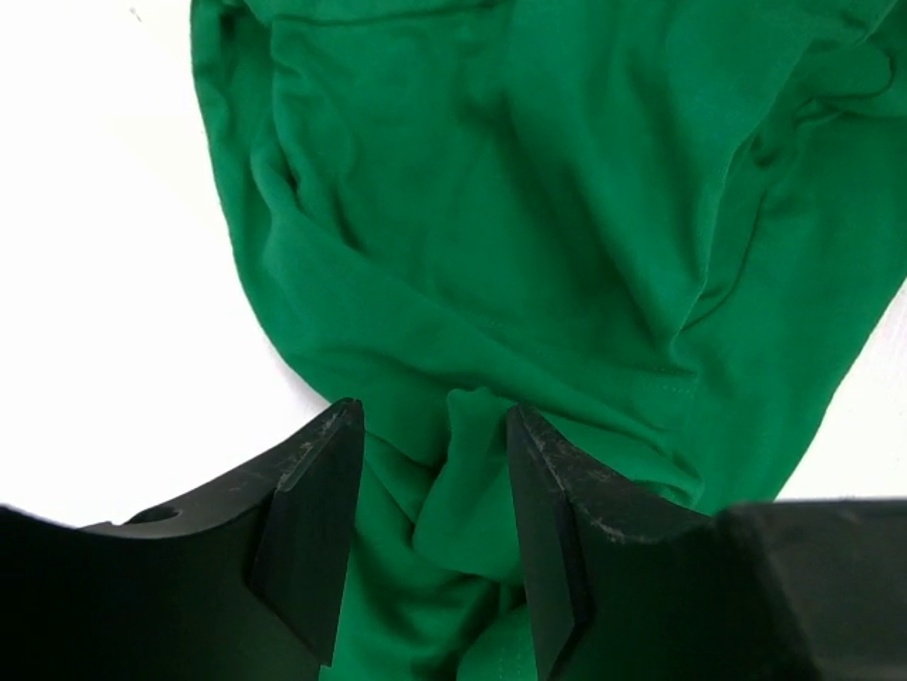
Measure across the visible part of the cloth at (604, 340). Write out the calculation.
True span ≈ 21.0 cm
Edge pixels: (272, 340), (863, 340)
Span in pixels = 863 − 272 = 591 px
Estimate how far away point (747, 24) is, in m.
0.16
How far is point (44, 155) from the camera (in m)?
0.18
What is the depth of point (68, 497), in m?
0.19
